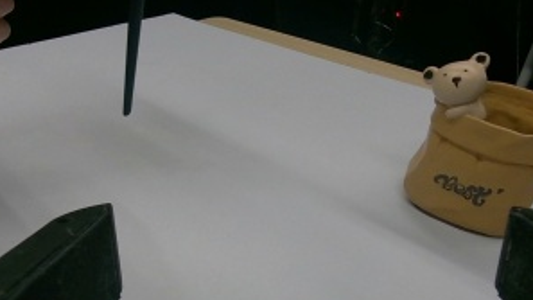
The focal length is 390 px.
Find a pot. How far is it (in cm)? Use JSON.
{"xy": [492, 164], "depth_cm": 22.1}
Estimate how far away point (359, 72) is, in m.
0.472
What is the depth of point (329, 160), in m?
0.320
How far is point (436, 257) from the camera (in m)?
0.237
